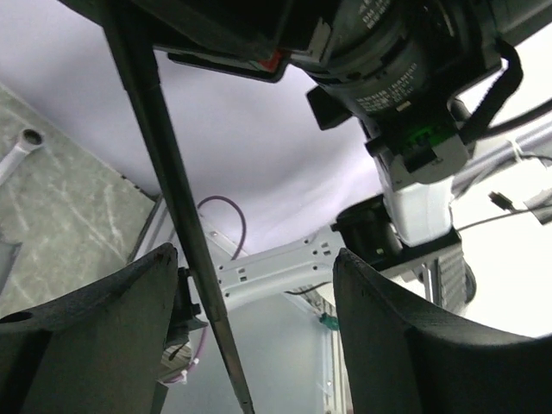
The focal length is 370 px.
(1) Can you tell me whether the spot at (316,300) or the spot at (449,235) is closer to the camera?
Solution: The spot at (449,235)
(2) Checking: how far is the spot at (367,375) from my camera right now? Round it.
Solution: 10cm
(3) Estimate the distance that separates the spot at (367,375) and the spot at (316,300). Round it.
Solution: 89cm
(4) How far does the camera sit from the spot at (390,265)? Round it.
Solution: 42cm
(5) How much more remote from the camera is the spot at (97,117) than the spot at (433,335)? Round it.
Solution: 56cm
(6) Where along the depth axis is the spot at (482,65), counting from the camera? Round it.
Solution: 19cm
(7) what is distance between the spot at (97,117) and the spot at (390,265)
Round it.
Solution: 53cm
